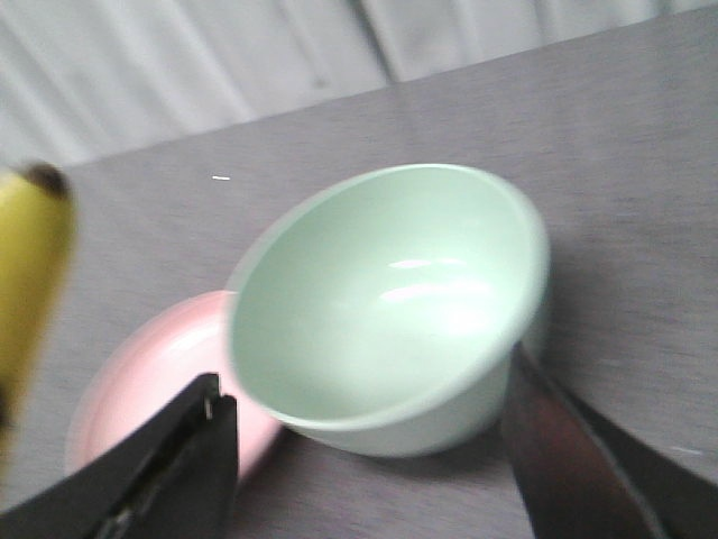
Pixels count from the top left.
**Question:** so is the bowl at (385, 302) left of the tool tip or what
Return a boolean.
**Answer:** False

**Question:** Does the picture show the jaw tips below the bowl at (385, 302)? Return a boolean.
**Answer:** True

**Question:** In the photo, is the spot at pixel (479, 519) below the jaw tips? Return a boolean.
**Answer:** True

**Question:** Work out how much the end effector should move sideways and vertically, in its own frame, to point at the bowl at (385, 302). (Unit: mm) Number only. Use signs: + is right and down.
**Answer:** [+17, +108]

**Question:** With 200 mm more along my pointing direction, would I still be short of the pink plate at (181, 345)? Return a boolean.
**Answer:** True

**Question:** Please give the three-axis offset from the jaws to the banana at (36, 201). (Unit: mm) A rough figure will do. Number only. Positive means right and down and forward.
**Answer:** [-117, -20, +93]

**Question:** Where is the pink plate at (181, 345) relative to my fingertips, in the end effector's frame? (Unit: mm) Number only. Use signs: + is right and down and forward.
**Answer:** [-160, +175, +334]

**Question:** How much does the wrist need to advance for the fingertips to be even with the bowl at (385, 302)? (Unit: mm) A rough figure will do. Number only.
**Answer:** 281

